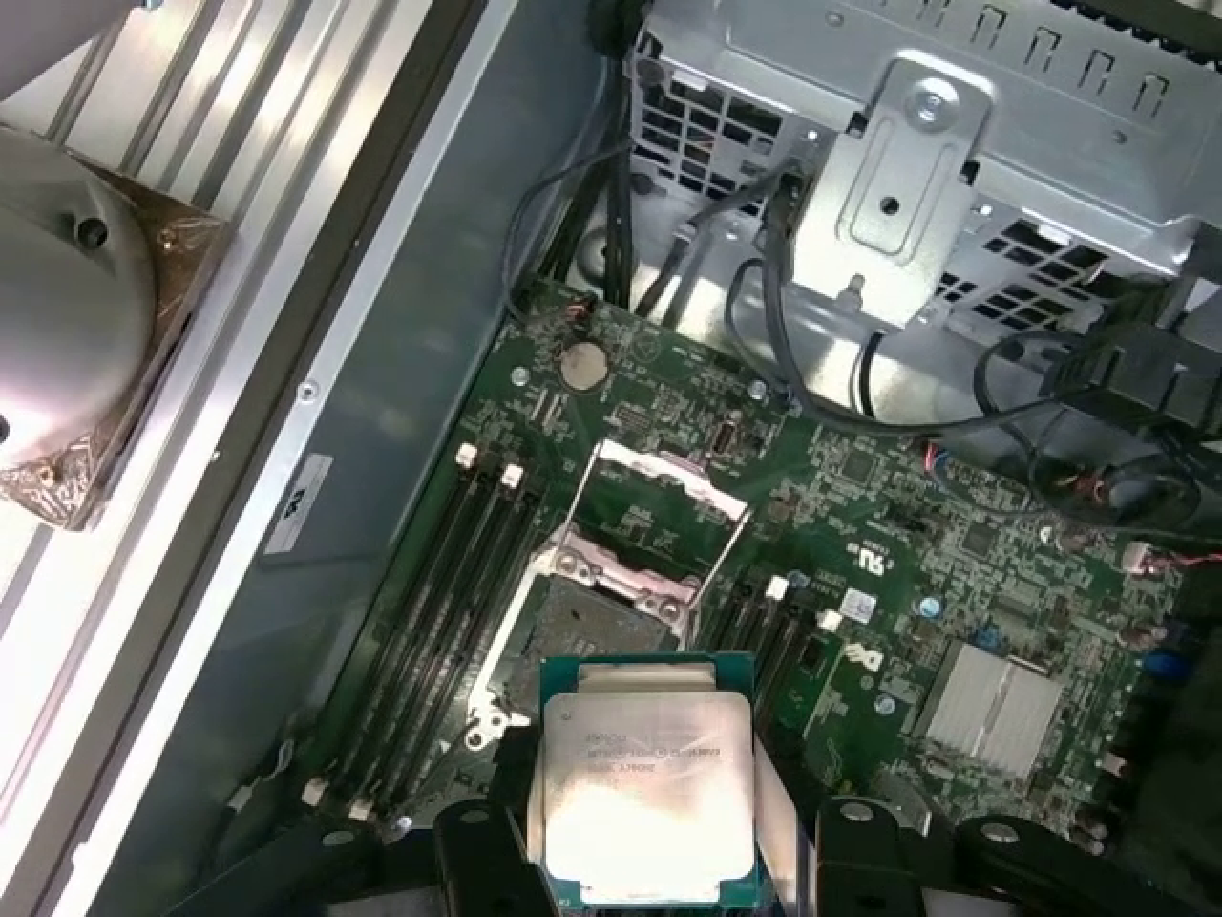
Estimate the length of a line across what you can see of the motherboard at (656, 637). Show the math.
Actual size: about 30.2 cm
Endpoints: (408, 527), (1080, 825)
Apparent size = sqrt((1080 - 408)^2 + (825 - 527)^2) = 735 px
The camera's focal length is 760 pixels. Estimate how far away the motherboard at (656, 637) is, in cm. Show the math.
Depth = focal length * actual size / apparent size = 760 * 30.2 / 735 = 31.2 cm
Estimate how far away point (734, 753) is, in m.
0.154
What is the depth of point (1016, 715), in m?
0.301
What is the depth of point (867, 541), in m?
0.316
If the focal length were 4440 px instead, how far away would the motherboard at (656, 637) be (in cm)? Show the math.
Depth = focal length * actual size / apparent size = 4440 * 30.2 / 735 = 182.4 cm
